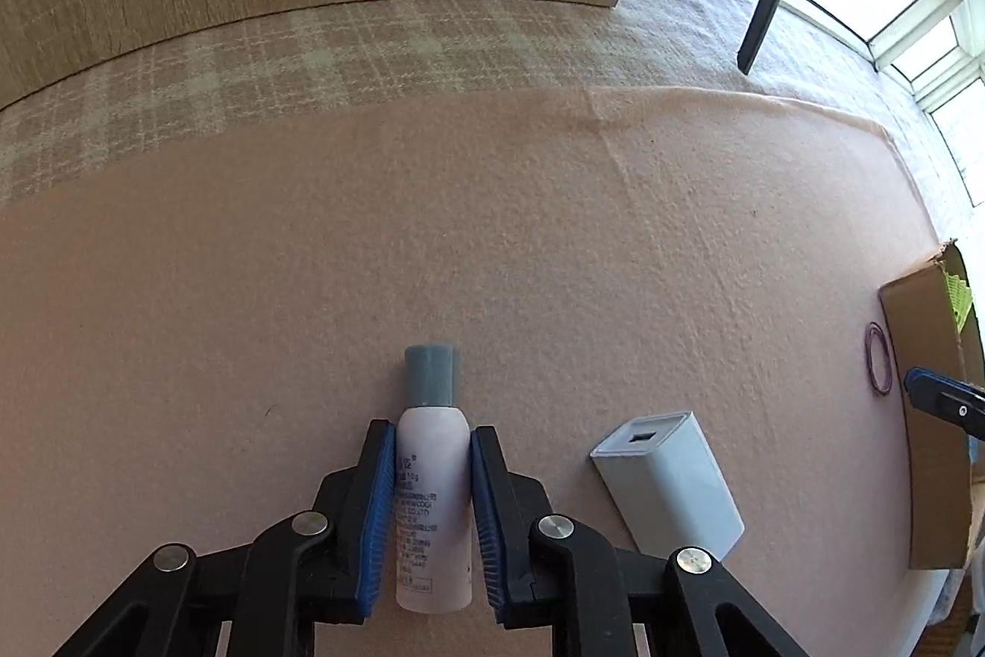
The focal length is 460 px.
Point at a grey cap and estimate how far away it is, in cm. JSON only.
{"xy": [431, 365], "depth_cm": 12.0}
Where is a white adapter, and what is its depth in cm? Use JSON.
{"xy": [659, 468], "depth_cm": 10.9}
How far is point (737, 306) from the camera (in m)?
0.173
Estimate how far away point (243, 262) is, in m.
0.133
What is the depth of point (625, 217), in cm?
17.0
